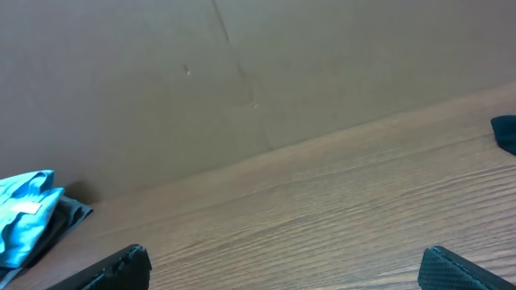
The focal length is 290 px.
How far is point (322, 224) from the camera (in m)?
0.382
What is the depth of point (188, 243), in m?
0.444
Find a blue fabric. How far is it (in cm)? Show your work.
Position in the image: (24, 188)
Endpoints: (31, 172), (31, 250)
Span in pixels = 250 - 172 = 78 px
Actual span ≈ 15.9 cm
Depth = focal length × actual span / span in pixels = 290 × 15.9 / 78 = 59.1 cm
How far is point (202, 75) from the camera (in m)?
0.577
